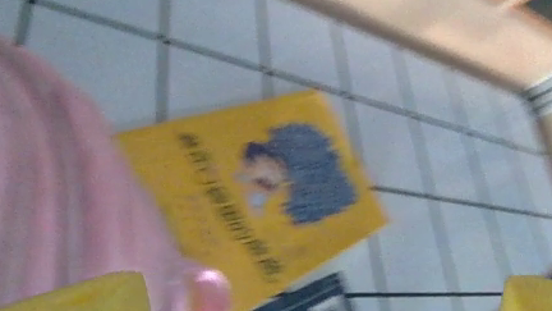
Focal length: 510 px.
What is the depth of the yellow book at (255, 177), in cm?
39.0
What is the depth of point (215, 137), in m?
0.385
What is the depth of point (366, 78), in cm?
56.2
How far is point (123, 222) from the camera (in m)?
0.234
